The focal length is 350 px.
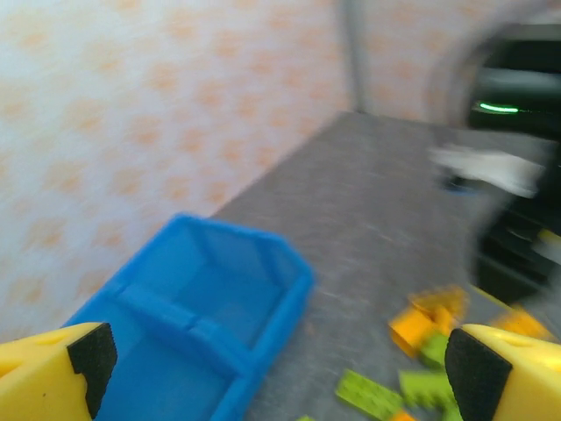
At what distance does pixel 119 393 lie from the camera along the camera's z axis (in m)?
0.463

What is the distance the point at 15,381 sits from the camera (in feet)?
0.199

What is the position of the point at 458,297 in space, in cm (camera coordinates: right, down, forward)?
(23.0, 10.9, 43.3)

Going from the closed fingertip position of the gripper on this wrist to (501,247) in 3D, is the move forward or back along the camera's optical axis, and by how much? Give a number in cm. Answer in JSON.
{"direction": "forward", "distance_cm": 17.9}

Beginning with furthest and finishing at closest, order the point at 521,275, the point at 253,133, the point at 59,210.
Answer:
the point at 253,133, the point at 59,210, the point at 521,275

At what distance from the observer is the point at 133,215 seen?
62.0cm

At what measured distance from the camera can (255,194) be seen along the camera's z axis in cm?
74.3

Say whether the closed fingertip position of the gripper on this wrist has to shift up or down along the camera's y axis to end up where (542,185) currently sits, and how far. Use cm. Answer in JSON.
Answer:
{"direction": "up", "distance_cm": 5.5}

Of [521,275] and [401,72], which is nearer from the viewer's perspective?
[521,275]

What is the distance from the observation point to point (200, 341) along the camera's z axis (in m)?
0.385

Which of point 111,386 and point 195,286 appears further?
point 195,286

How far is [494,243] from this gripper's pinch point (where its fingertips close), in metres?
0.253

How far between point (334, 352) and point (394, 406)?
0.097 metres

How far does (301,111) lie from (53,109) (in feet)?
1.702

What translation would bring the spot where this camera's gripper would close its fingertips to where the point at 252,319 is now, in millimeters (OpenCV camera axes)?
(-36, 122, 405)

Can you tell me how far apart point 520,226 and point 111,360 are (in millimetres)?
296

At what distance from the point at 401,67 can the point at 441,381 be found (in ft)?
2.322

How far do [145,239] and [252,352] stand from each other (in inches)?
13.93

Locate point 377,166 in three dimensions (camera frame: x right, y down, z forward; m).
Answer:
(0.207, -0.092, 0.706)

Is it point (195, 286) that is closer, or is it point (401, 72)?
point (195, 286)

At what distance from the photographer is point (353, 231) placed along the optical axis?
1.912ft

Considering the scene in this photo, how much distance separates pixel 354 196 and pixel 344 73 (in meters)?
0.408

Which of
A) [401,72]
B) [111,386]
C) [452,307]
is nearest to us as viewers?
[452,307]

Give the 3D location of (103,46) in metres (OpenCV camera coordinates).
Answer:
(-0.258, -0.247, 0.511)

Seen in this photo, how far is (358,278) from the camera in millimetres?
508

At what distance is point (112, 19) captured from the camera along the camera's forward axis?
508mm

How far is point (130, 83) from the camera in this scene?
21.69 inches
